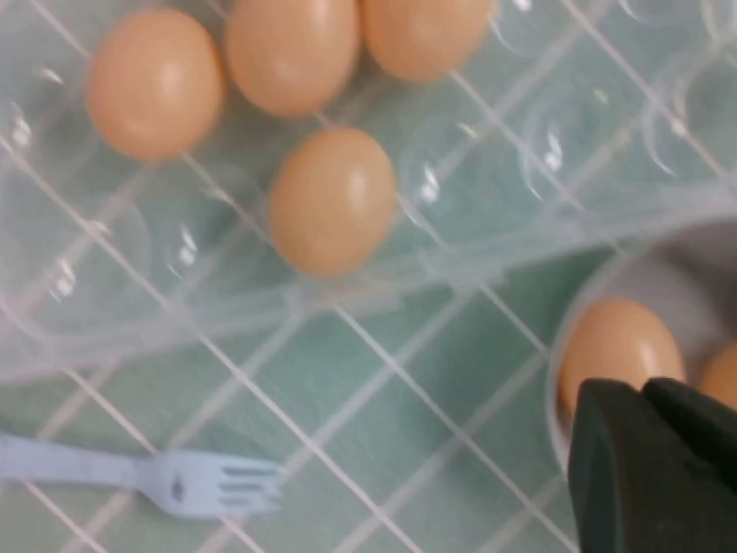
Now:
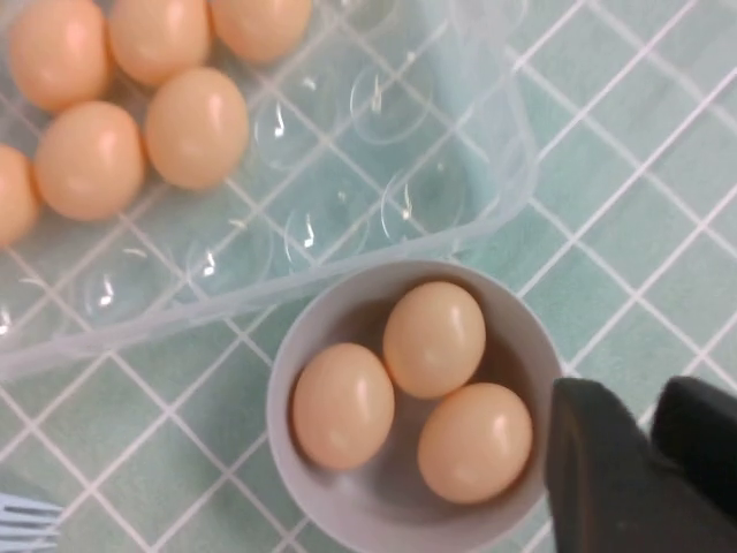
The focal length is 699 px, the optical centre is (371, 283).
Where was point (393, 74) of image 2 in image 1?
out of view
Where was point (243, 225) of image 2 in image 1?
[475, 135]
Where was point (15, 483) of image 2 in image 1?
[228, 438]
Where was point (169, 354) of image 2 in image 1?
[389, 298]
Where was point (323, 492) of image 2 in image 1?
hidden
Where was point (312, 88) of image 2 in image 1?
out of view
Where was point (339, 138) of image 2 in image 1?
[600, 20]
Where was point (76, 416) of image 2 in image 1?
[289, 367]
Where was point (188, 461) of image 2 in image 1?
[417, 418]
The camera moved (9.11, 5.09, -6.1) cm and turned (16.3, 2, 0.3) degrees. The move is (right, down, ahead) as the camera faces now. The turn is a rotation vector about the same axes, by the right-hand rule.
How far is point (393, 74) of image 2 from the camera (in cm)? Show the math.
Match in image 1: out of view, so can't triangulate
Depth by eye ~ 34.8 cm
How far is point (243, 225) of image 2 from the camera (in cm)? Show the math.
Match in image 1: (475, 135)
Lens distortion: small
With the camera's turn undone = (475, 135) rotated by (-16.3, -2, -0.3) degrees = (448, 336)
Shift in x = 448 - 243 = 205 px
Pixels from centre = 448 - 371 = 77 px
Depth = (focal length * move right - pixels from centre * move ahead) / shift = (699 * 9.11 - 77 * (-6.1)) / 205 = (6367.89 - (-469.7)) / 205 = 6837.59 / 205 = 33.4 cm
